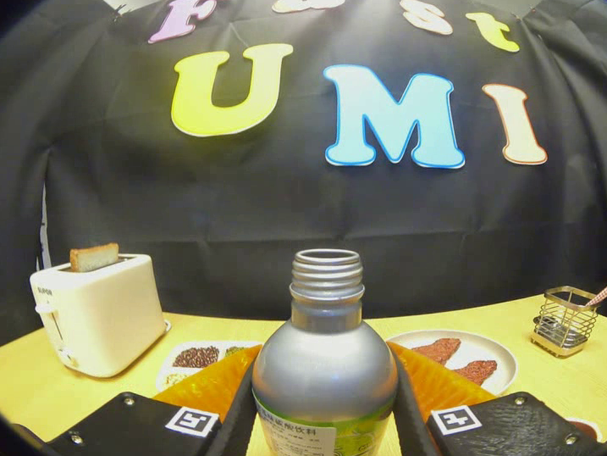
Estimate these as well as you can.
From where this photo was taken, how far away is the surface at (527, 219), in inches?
20.9
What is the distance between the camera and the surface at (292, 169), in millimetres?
551
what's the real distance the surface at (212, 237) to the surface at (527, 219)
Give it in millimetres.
754
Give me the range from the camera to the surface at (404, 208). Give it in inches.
21.4
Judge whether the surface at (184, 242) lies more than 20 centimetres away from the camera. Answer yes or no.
Yes.
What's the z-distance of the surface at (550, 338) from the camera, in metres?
0.257
